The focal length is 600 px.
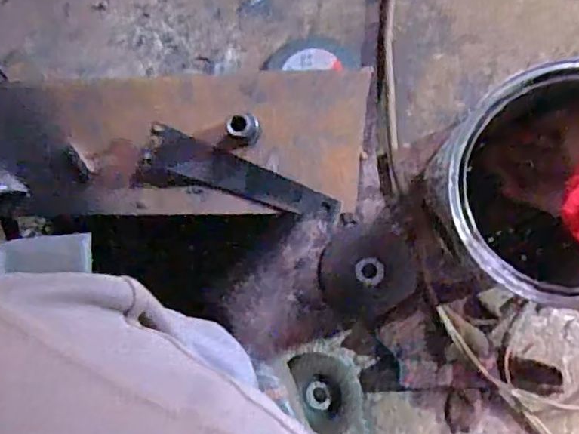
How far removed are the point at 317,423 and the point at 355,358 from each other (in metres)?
0.077

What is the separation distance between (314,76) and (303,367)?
33.3 centimetres

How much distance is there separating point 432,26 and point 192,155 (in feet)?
1.026

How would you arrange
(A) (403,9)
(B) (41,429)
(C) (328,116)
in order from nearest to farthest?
(B) (41,429) → (C) (328,116) → (A) (403,9)

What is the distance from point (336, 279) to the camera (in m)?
0.624

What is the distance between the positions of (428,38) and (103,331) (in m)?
0.463

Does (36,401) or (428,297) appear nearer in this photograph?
(36,401)

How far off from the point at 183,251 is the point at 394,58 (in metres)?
0.293

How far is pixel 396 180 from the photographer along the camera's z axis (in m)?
0.609

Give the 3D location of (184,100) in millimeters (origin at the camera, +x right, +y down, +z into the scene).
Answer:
(-74, -83, 419)

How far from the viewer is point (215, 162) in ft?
1.386

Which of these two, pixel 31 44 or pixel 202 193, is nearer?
pixel 202 193

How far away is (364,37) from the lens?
0.605 meters

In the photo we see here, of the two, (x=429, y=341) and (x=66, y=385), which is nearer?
(x=66, y=385)

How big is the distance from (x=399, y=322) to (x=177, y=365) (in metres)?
0.376

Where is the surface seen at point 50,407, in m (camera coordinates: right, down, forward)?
(-0.089, 0.071, 0.221)

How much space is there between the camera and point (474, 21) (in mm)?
590

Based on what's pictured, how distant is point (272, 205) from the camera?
0.423 meters

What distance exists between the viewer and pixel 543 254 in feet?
1.854

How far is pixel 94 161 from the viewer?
43.2 cm

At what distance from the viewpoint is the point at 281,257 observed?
0.628 meters

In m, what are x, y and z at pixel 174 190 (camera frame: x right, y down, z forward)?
(-0.083, -0.019, 0.427)

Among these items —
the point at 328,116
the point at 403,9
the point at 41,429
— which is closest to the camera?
the point at 41,429
